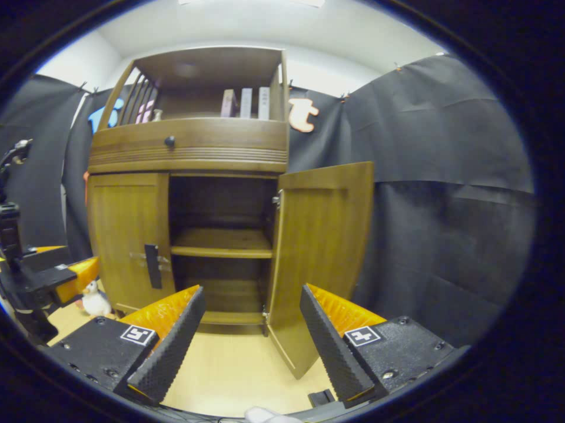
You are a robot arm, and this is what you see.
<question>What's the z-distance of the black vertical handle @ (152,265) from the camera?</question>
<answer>Approx. 360 millimeters</answer>
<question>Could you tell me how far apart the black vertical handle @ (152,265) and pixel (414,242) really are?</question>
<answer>Approx. 991 millimeters</answer>
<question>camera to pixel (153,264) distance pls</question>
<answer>Approx. 362 millimeters</answer>
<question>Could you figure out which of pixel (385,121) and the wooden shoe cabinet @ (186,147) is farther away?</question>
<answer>Pixel (385,121)</answer>
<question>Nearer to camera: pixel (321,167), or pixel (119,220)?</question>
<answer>Pixel (119,220)</answer>
